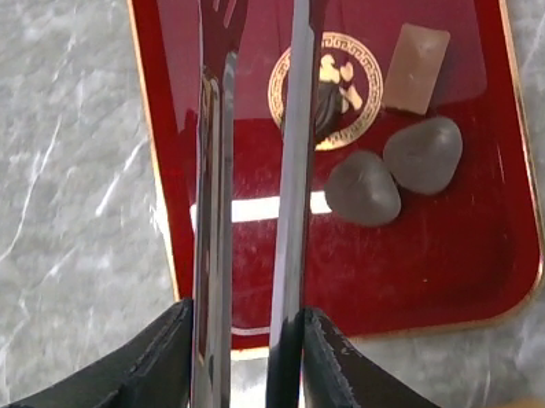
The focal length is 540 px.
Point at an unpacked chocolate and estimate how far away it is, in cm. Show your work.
Position in the image: (360, 186)
Opposite edges: (342, 162), (382, 225)
Size in the image = √((382 - 342)² + (225 - 162)²) = 75 px
Real size ≈ 3.3 cm
Depth = focal length × real size / size in the image = 540 × 3.3 / 75 = 23.8 cm
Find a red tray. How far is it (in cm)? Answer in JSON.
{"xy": [464, 263], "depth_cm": 24.8}
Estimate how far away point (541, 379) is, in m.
0.24
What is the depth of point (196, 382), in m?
0.14
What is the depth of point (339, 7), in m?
0.26
